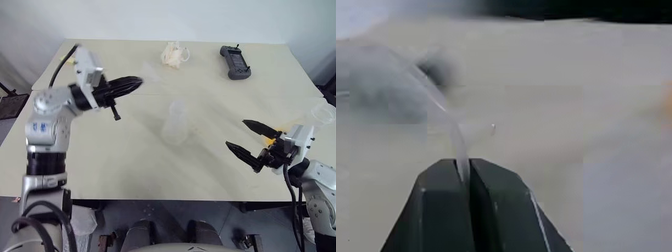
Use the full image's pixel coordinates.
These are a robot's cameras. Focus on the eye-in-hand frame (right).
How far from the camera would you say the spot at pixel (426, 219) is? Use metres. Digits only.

0.068

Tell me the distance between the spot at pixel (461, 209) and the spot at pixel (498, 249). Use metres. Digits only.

0.009

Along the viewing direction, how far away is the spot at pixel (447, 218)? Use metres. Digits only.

0.069

